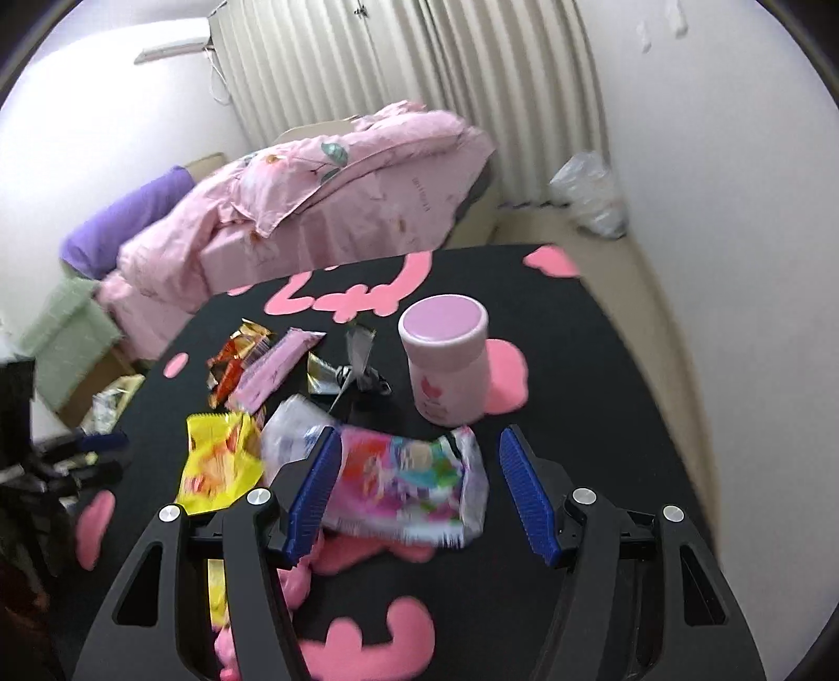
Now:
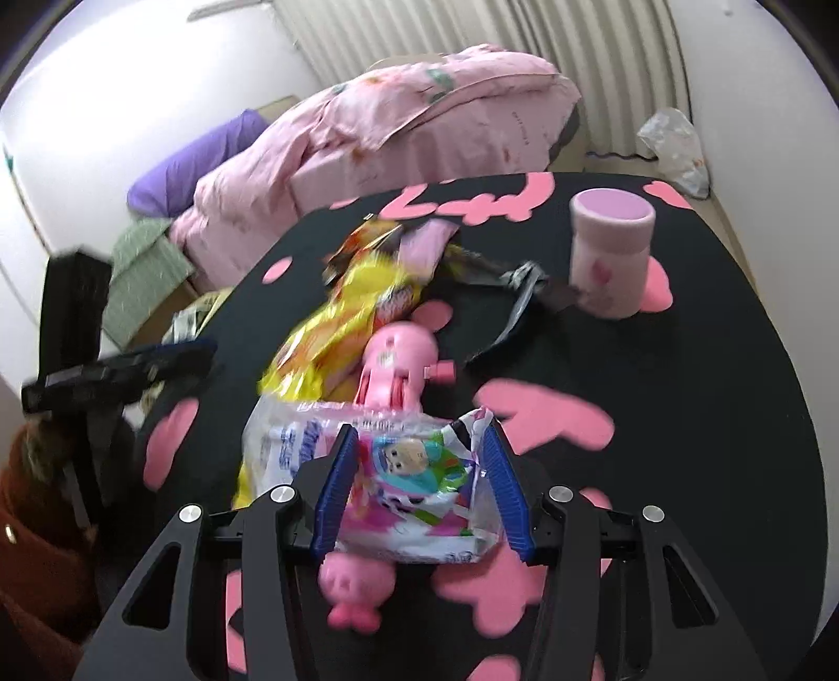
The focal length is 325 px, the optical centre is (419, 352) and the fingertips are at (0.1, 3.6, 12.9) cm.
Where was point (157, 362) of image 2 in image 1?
[79, 474]
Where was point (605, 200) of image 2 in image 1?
[434, 316]
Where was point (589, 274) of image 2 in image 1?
[422, 389]
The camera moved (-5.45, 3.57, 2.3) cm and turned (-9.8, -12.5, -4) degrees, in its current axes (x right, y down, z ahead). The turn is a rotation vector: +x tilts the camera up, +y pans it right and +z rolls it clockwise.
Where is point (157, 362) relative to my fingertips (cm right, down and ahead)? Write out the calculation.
Match in image 1: (79, 474)
Lens distortion: too large to triangulate
Estimated depth ≈ 13.9 cm
Right of the camera ≈ -14.8 cm
Down from the camera ≈ 0.5 cm
From the fingertips = (right, down, depth) - fingertips = (-14.8, 0.5, 13.9) - (0.1, 3.6, 12.9) = (-14.9, -3.1, 1.0) cm
Between the fingers? no
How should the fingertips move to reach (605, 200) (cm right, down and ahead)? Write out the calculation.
Match in image 1: (434, 316)
Lens distortion: too large to triangulate
Estimated depth ≈ 14.5 cm
Right of the camera ≈ 10.4 cm
Down from the camera ≈ -8.5 cm
From the fingertips = (right, down, depth) - fingertips = (10.4, -8.5, 14.5) - (0.1, 3.6, 12.9) = (10.3, -12.1, 1.6) cm
Between the fingers? no
